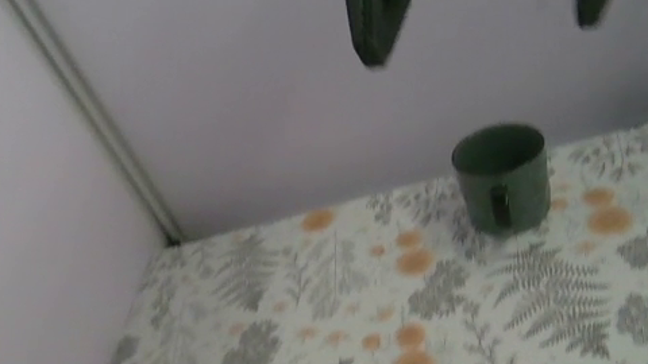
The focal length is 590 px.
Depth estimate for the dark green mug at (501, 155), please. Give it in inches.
about 24.9 inches

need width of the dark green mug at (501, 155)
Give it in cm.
about 8.3 centimeters

